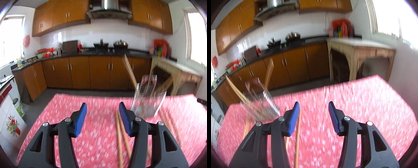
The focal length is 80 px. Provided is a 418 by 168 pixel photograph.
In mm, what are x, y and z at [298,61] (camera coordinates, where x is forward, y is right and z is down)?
(1293, -272, -386)

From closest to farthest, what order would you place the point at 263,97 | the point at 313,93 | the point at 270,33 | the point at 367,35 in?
the point at 263,97 < the point at 313,93 < the point at 367,35 < the point at 270,33

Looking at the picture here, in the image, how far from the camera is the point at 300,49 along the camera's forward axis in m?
1.189

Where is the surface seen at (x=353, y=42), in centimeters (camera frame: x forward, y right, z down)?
(58.5, 35.3, -37.7)

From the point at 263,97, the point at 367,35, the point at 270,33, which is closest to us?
the point at 263,97

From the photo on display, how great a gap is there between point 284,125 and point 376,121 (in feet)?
1.048

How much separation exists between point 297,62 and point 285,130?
4.373 ft

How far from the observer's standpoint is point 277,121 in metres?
0.069

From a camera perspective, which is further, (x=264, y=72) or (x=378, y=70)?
(x=264, y=72)

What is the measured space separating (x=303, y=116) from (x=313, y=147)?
0.434 ft

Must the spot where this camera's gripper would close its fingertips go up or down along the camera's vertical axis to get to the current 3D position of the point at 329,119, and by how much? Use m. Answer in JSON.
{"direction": "down", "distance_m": 0.092}

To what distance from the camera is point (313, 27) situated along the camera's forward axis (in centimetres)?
144.6

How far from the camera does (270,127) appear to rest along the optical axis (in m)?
0.063

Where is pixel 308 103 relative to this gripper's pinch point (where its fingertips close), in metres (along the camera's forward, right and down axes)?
(0.216, -0.025, 0.051)

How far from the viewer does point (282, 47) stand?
1.253m

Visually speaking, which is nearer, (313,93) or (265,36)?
(313,93)

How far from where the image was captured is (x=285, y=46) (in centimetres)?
123.5

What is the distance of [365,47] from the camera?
1.678ft

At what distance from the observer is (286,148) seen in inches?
7.37

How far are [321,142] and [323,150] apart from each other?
3.1 centimetres

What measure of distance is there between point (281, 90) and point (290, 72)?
16.23 inches

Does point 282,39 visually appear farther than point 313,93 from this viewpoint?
Yes

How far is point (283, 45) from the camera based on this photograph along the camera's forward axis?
1.281m

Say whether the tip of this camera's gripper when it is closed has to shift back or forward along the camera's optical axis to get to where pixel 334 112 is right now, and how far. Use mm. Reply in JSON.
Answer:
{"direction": "back", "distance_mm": 41}

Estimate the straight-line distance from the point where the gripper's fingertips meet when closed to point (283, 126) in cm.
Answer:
7.0

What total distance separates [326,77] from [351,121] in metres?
1.571

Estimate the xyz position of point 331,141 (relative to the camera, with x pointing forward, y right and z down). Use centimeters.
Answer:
(19.8, 5.5, 18.0)
